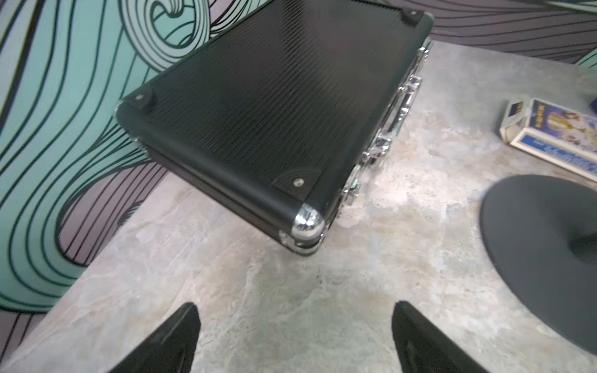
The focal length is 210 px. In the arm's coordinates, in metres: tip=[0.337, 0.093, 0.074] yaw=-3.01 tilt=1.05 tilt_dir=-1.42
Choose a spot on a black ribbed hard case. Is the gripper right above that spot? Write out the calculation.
Black ribbed hard case: pixel (274, 106)
Spot straight below the gripper: (298, 319)
Offset right in the picture ≈ -0.018 m
Offset up in the picture ≈ 0.146 m
Picture right, in the arm's axes = (cos(yaw), sin(yaw)) = (cos(-3.01), sin(-3.01)) = (-0.991, -0.131)
Picture up, in the arm's axes = (-sin(yaw), cos(yaw)) = (0.131, -0.991)
Move = offset right × picture right + offset up × picture up = -0.018 × (-0.991, -0.131) + 0.146 × (0.131, -0.991) = (0.037, -0.142) m
Goal = tip + move = (0.337, 0.093) + (0.037, -0.142) = (0.374, -0.049) m
Length of the move = √(0.037² + (-0.142)²) = 0.147 m
Lined up (within 0.02 m)? 0.147 ≥ 0.02, so no
